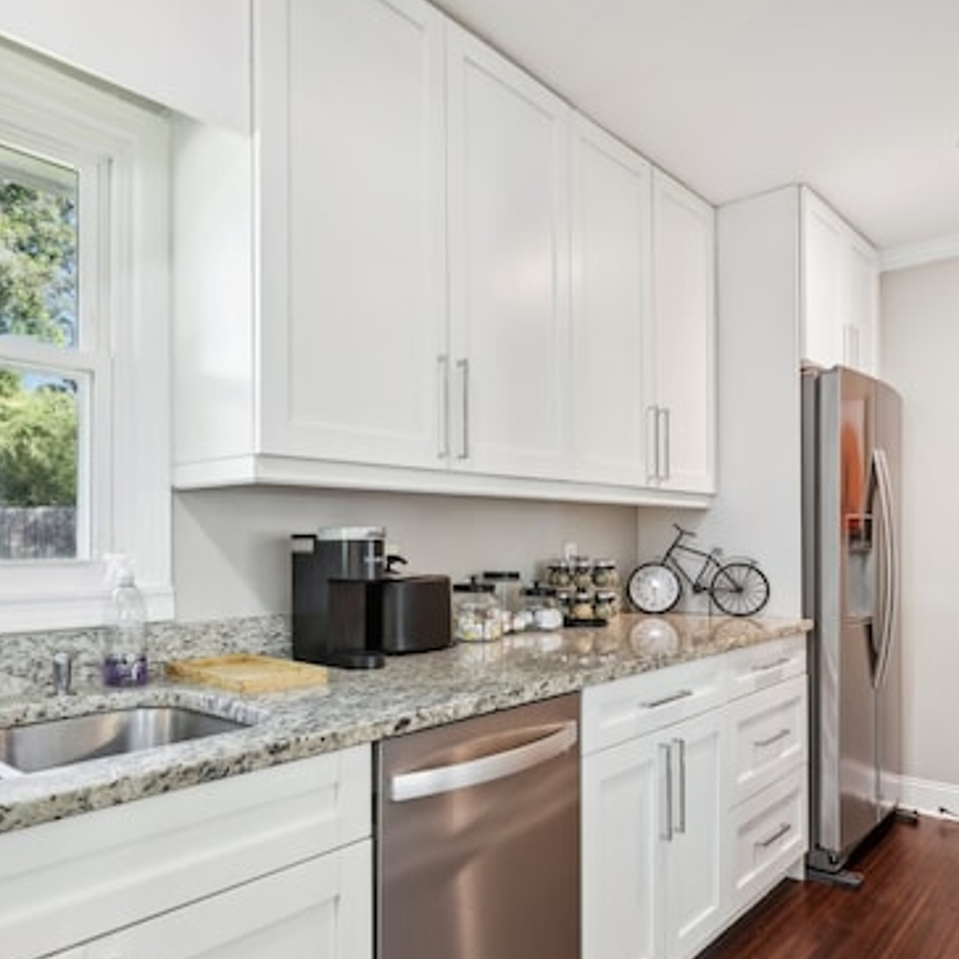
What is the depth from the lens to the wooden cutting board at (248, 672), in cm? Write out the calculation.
Edges: (168, 666), (326, 682)
True size across the line of sight ≈ 31.7 cm
Size in the image = sqrt((326 - 168)^2 + (682 - 666)^2) = 159 px
Focal length ≈ 840 px
Distance from the camera = focal length * true size / size in the image = 840 * 31.7 / 159 = 167.5 cm
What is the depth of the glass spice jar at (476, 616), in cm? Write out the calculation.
Edges: (480, 583), (480, 642)
True size across the line of sight ≈ 16.8 cm
Size in the image = 642 - 583 = 59 px
Distance from the camera = focal length * true size / size in the image = 840 * 16.8 / 59 = 239.2 cm
